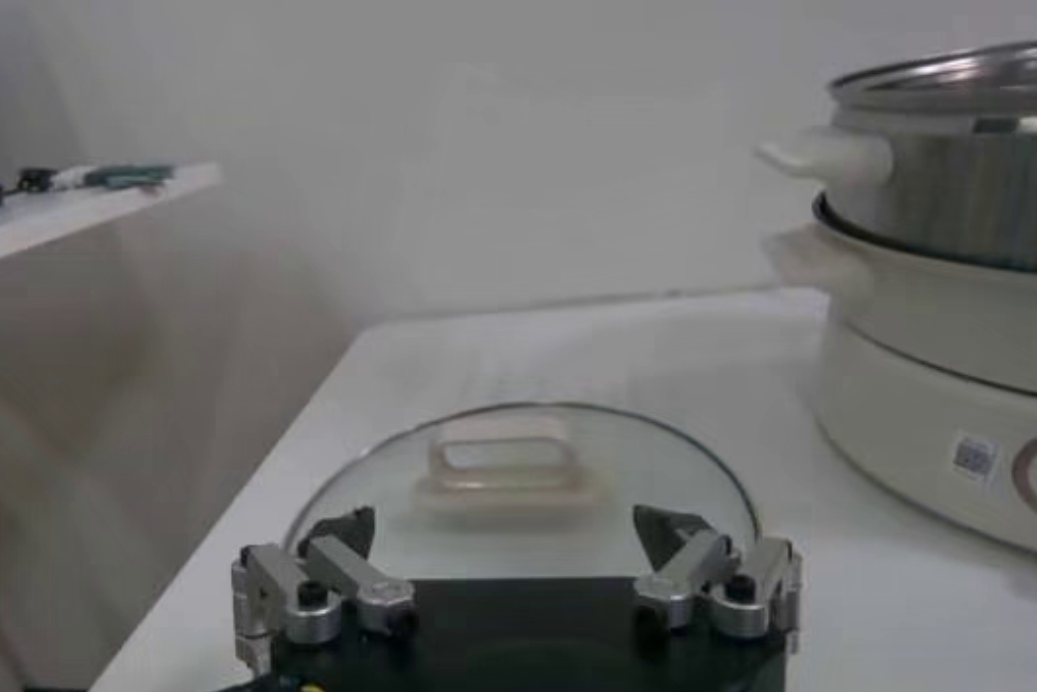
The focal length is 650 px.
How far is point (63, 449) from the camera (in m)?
0.954
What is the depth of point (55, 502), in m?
1.005
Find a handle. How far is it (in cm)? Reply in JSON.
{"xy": [839, 155], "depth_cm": 31.9}
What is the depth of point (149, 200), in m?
0.510
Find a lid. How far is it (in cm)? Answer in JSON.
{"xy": [502, 489], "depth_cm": 38.7}
